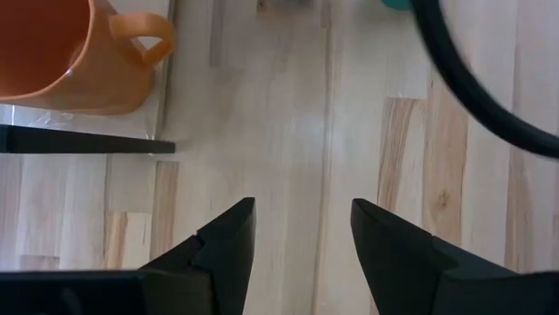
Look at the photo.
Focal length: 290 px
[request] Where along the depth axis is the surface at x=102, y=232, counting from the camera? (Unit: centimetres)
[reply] 28.6
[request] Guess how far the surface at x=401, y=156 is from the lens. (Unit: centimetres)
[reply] 29.2
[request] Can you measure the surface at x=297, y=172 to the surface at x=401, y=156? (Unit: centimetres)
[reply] 10.5
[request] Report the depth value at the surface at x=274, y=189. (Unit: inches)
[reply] 11.4
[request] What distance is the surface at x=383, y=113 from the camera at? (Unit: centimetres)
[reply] 29.2
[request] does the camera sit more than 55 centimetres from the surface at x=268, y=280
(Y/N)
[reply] N
